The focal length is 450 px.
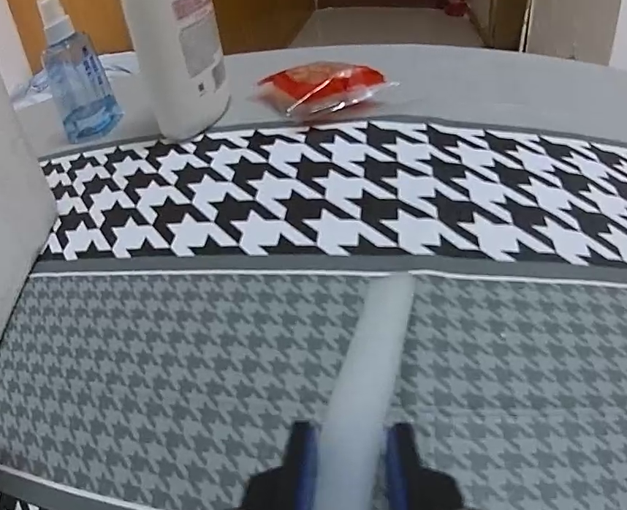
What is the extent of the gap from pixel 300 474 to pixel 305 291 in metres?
0.10

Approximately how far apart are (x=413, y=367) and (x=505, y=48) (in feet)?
9.07

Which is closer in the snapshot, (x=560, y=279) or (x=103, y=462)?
(x=103, y=462)

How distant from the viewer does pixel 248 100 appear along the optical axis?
321mm

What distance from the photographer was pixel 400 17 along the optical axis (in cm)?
303.1

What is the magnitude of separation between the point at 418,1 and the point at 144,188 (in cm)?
368.7

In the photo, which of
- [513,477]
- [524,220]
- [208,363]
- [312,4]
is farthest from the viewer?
[312,4]

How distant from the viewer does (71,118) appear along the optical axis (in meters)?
0.32

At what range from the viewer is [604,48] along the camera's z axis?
960 mm

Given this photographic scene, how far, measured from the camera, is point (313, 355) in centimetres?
15.8

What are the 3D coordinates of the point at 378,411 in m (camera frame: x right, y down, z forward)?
(0.019, 0.047, 0.129)

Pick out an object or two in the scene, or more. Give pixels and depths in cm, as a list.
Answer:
- red snack packet [324, 85]: 26.9 cm
- red-pump lotion bottle [172, 34]: 23.9 cm
- white foam strip [372, 349]: 14.6 cm
- blue spray bottle [76, 78]: 29.7 cm

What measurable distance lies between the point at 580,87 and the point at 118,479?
40.5 centimetres

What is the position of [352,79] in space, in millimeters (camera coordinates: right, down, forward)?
(23, -113, 272)

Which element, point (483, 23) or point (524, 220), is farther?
point (483, 23)

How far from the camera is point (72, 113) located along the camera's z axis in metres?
0.31

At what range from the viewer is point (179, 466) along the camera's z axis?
0.435 ft

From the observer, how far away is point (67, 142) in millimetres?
335
